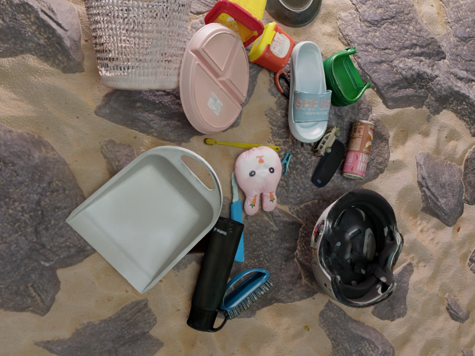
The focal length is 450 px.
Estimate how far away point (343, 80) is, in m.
1.108
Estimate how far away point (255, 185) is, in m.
1.031
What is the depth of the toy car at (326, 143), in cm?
113.8
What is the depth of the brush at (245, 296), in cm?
104.1
